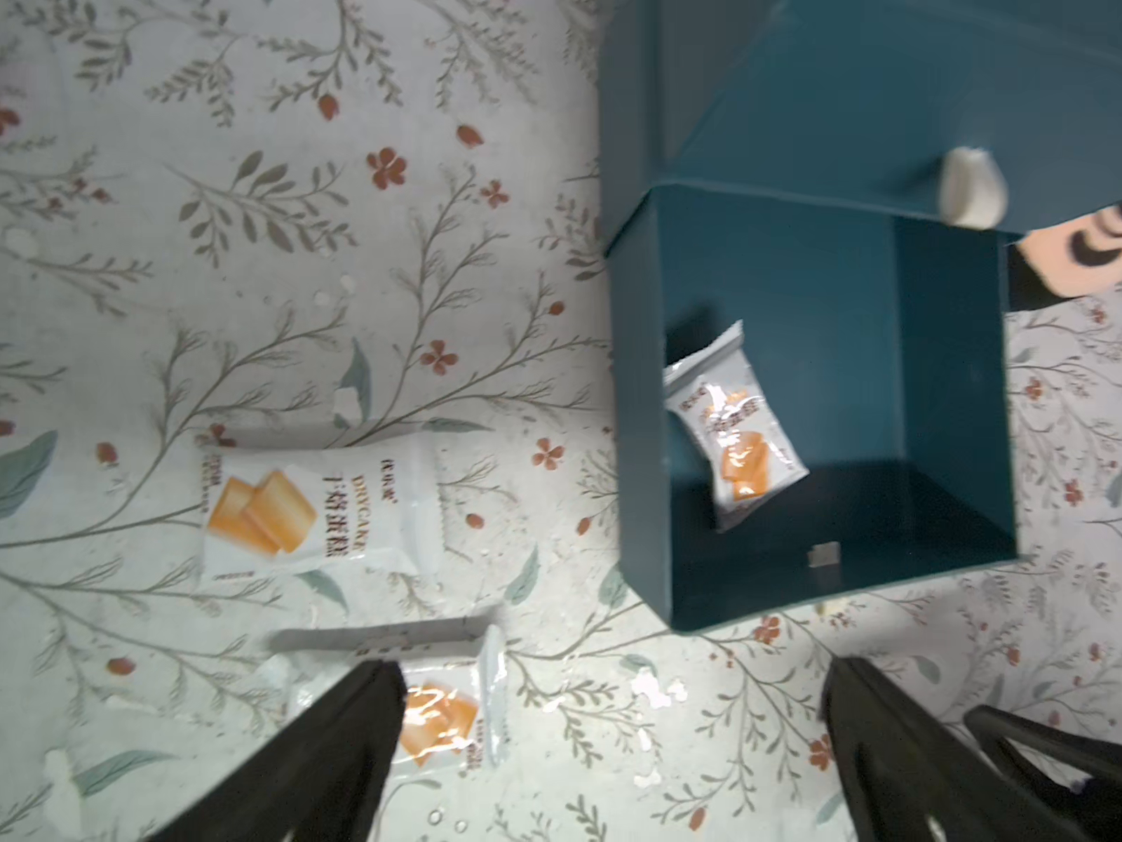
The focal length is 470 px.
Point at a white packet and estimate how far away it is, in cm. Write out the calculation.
Position in the image: (712, 387)
Endpoints: (696, 352), (763, 502)
Span in pixels = sqrt((763 - 696)**2 + (502 - 352)**2) = 164 px
Real span ~ 7.6 cm
Distance from the camera = focal length * real span / span in pixels = 470 * 7.6 / 164 = 21.8 cm
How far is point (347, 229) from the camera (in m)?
0.20
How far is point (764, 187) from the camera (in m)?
0.16
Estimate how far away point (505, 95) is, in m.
0.22
